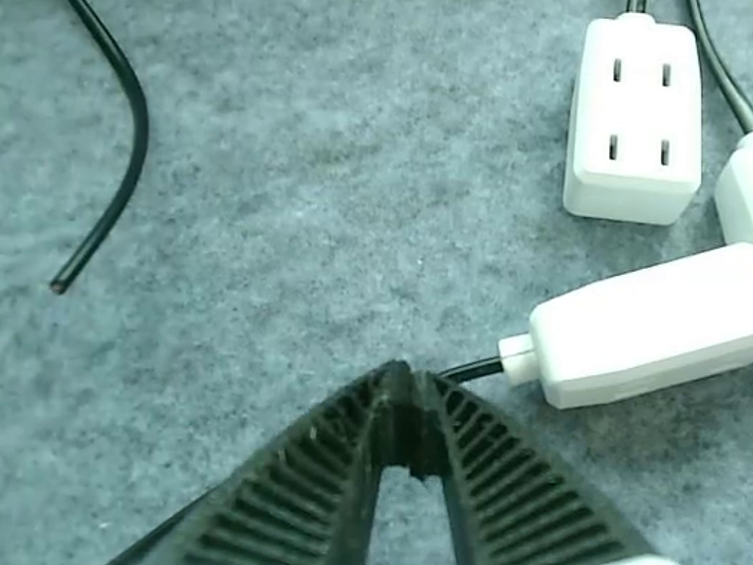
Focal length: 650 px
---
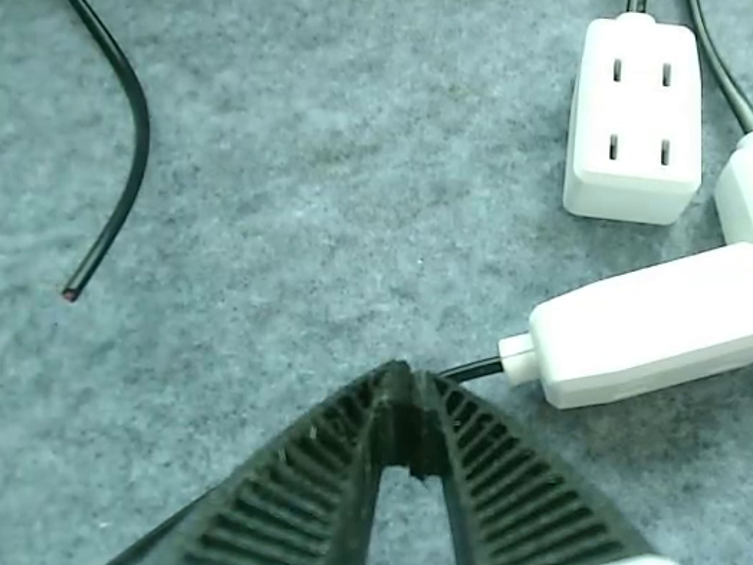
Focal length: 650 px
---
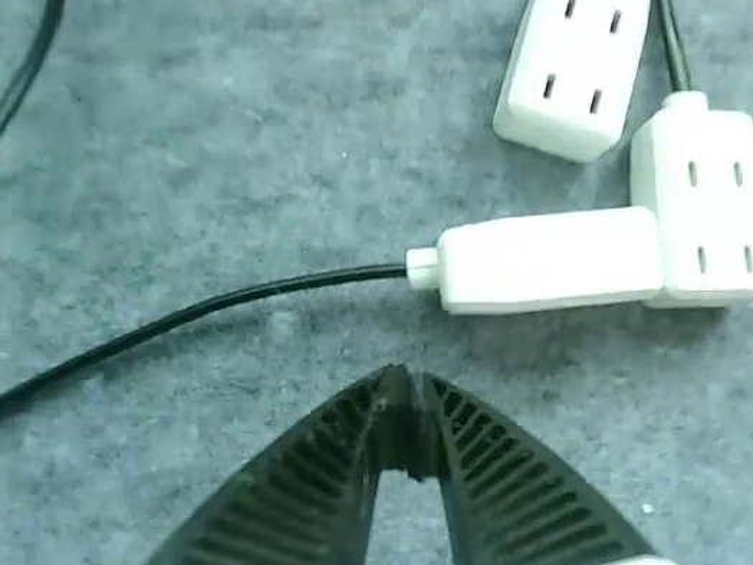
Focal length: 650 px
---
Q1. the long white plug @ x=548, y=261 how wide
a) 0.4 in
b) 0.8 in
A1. b

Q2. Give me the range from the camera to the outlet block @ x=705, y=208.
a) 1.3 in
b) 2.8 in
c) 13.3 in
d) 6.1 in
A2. d

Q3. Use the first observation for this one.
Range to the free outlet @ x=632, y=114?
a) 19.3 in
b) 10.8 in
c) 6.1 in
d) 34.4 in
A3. c

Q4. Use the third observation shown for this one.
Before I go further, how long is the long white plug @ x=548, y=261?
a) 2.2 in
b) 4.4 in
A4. a

